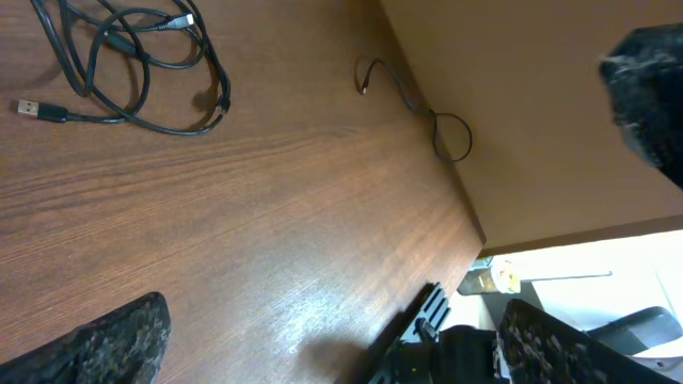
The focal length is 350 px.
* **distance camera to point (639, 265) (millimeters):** 2095
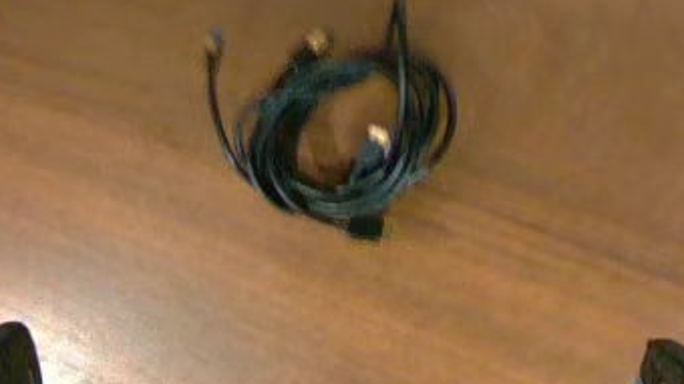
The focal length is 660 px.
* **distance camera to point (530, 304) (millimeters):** 392
